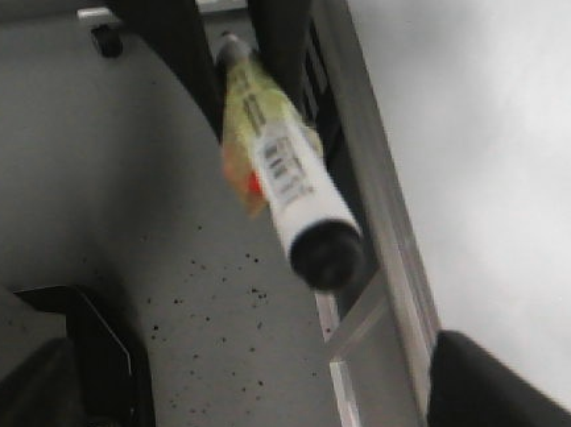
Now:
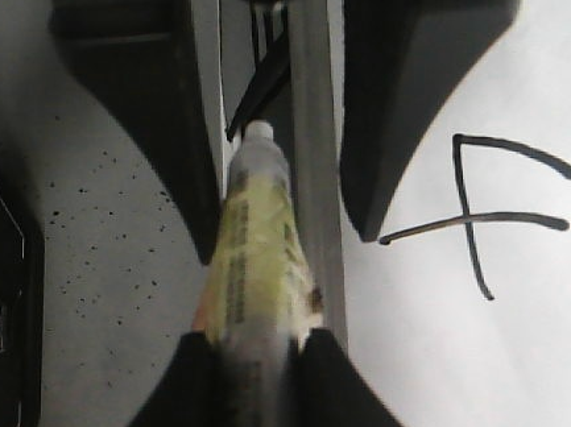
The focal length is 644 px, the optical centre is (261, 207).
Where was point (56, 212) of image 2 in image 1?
[155, 327]
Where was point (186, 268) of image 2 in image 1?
[289, 363]
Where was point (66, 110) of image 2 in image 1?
[152, 228]
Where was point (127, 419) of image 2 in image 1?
out of view
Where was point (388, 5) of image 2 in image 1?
moved
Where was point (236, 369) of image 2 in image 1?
moved
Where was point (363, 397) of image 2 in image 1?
on the gripper
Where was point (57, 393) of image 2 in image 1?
out of view
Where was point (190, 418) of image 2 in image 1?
on the gripper
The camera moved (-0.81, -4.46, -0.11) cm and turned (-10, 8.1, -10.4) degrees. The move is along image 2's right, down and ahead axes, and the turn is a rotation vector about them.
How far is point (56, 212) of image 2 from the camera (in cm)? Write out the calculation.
Same point in image 1: (155, 327)
Lens distortion: small
Without the rotation = (155, 327) rotated by (10, -8.1, 10.4) degrees = (51, 186)
Disparity in y = 186 - 212 = -26 px
Pixels from centre = 186 - 207 = -21 px
Depth = (focal length * move down - pixels from centre * move ahead) / disparity = (644 * (-4.46) - (-21) * (-0.11)) / (-26) = (-2872.24 - 2.31) / (-26) = -2874.55 / (-26) = 110.6 cm
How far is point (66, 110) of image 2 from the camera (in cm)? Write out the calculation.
Same point in image 1: (152, 228)
Lens distortion: small
Without the rotation = (152, 228) rotated by (10, -8.1, 10.4) degrees = (62, 84)
Disparity in y = 84 - 110 = -26 px
Pixels from centre = 84 - 207 = -123 px
Depth = (focal length * move down - pixels from centre * move ahead) / disparity = (644 * (-4.46) - (-123) * (-0.11)) / (-26) = (-2872.24 - 13.53) / (-26) = -2885.77 / (-26) = 111.0 cm
